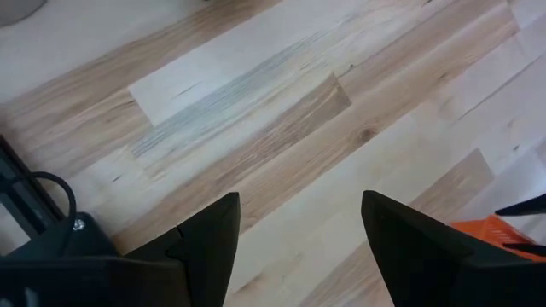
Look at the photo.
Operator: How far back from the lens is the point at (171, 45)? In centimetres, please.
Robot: roughly 26.3 centimeters
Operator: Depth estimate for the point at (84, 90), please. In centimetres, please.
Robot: roughly 24.6 centimeters
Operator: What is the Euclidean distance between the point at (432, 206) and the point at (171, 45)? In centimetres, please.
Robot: roughly 33.9 centimeters
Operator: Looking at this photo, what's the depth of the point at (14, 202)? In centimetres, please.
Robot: roughly 21.8 centimeters
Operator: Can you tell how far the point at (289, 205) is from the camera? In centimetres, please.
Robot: roughly 28.7 centimeters
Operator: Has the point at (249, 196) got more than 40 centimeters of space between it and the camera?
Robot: nope
